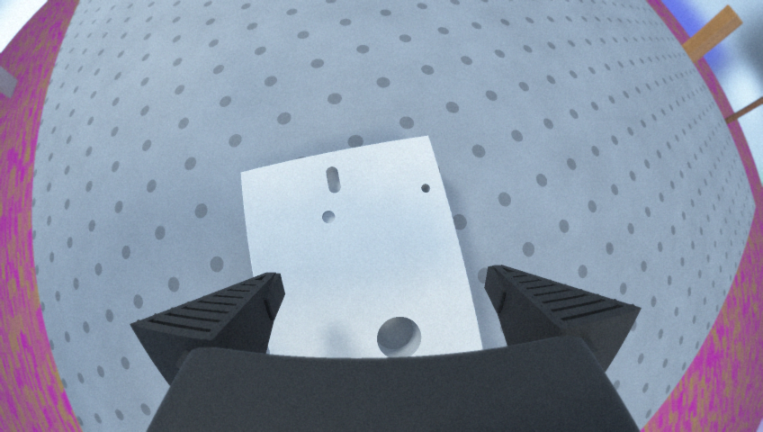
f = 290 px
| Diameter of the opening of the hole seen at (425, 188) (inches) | 0.2 |
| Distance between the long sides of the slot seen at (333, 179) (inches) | 0.2 |
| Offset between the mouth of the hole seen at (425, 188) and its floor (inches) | 0.3 |
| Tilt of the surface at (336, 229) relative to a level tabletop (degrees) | 0 |
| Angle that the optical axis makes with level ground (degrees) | 77 |
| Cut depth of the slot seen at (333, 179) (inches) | 0.3 |
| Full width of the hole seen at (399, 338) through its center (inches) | 0.8 |
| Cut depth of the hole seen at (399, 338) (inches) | 0.8 |
